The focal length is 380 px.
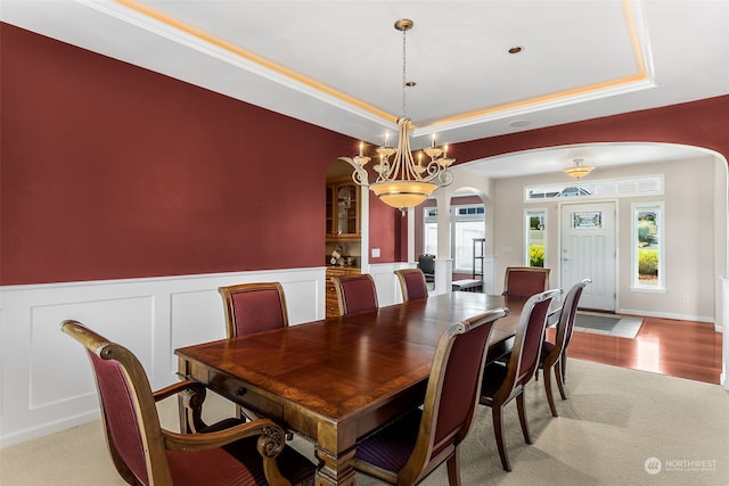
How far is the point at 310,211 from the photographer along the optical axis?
4.24m

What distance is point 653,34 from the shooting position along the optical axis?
7.95 ft

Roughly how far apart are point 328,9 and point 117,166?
1.87 m

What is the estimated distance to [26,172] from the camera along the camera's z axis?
2.41 metres

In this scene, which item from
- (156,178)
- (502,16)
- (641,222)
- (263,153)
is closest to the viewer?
(502,16)

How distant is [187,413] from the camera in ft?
5.67

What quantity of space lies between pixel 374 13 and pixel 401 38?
14.1 inches

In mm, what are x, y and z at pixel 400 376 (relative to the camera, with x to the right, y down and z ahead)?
(142, 527, 1511)

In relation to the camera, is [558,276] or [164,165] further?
[558,276]

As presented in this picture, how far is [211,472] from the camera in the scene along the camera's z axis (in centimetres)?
130

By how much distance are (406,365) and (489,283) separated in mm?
7333

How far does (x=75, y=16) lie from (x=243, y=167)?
1.58 meters

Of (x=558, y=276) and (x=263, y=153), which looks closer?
(x=263, y=153)

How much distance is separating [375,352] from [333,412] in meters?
0.63

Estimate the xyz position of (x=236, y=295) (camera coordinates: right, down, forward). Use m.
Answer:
(-0.76, 0.31, 2.27)

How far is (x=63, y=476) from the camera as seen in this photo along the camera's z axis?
2039 mm

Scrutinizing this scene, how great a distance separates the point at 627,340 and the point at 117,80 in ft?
20.1

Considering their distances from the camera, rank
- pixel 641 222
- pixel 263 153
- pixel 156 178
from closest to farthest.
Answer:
pixel 156 178 → pixel 263 153 → pixel 641 222

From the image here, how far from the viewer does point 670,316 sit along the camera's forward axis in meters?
6.41

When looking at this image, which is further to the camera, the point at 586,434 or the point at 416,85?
the point at 416,85

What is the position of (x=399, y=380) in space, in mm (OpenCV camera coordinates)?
(133, 528, 1465)

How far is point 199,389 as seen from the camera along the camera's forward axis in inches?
69.6

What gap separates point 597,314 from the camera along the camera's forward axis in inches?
266
